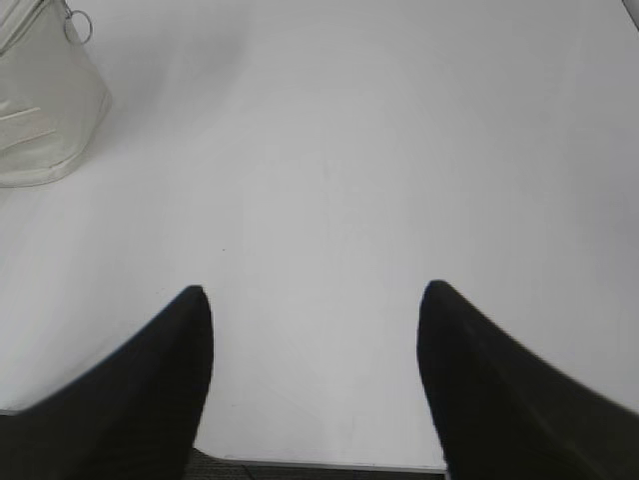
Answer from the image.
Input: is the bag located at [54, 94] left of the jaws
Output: yes
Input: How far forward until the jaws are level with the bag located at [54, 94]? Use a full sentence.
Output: The axial distance from the jaws to the bag located at [54, 94] is 12 inches.
